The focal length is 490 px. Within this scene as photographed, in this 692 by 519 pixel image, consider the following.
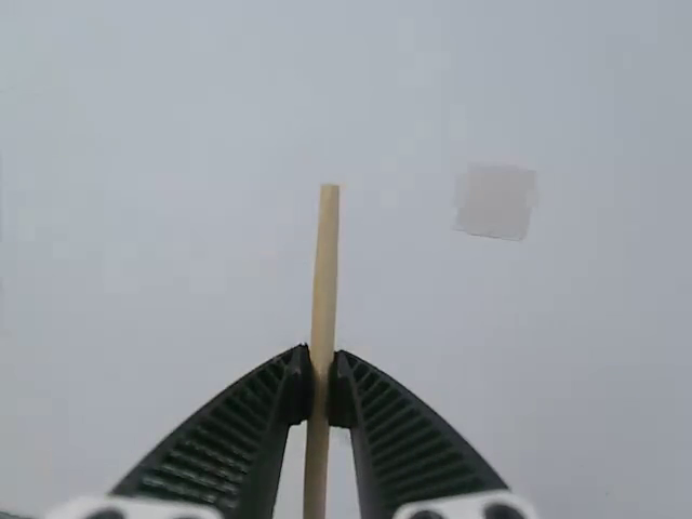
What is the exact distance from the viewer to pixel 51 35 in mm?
458

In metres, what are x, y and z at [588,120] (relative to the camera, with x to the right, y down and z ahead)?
(0.179, -0.108, 0.378)

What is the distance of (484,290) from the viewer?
41.5cm

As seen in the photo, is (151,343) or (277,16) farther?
(151,343)

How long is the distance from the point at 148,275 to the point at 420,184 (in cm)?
27.6

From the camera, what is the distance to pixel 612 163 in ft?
1.246

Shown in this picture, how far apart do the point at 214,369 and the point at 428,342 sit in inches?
8.26

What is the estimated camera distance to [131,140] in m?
0.460

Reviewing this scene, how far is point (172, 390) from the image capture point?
1.608 feet

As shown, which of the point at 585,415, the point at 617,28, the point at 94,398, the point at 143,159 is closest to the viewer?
the point at 617,28

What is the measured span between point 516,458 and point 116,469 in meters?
0.407

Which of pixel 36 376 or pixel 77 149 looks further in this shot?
pixel 36 376

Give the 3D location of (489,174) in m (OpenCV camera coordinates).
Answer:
(0.109, -0.070, 0.401)

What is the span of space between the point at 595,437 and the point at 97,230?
0.494m

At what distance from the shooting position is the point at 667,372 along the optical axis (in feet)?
1.283

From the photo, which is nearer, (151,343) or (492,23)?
(492,23)

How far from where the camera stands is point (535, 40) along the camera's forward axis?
1.235ft

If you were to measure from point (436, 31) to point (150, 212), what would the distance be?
0.996ft

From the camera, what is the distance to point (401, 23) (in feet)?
1.292

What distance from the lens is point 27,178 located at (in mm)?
489

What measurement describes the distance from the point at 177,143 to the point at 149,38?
9.4 cm

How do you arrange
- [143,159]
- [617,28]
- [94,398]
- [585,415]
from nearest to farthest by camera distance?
[617,28] < [585,415] < [143,159] < [94,398]

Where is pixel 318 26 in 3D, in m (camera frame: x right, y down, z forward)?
(-0.032, -0.194, 0.406)
